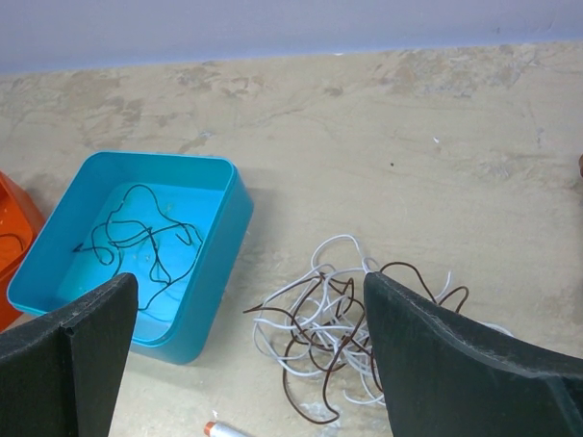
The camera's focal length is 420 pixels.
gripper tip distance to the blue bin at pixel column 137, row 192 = 36.6cm
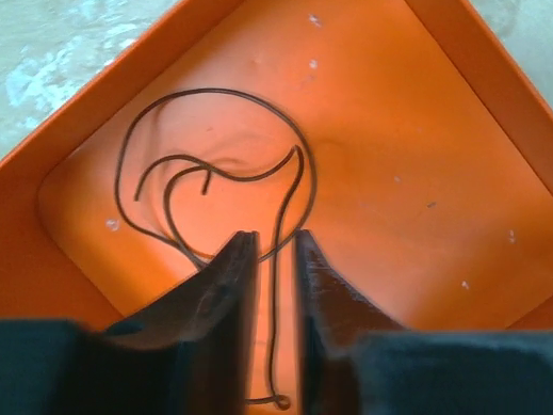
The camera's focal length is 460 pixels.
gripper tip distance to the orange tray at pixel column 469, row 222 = 9.6cm
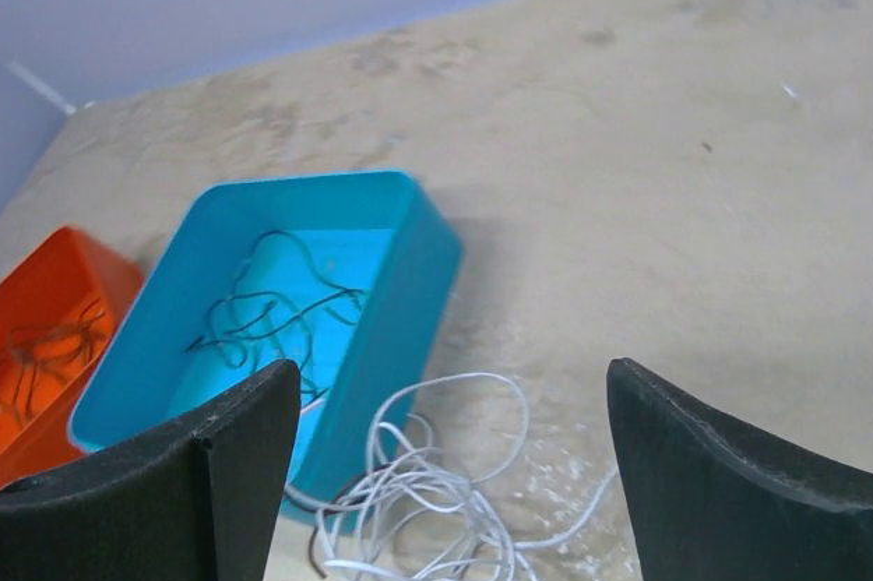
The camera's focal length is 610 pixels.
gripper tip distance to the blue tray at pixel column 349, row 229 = 27.6cm
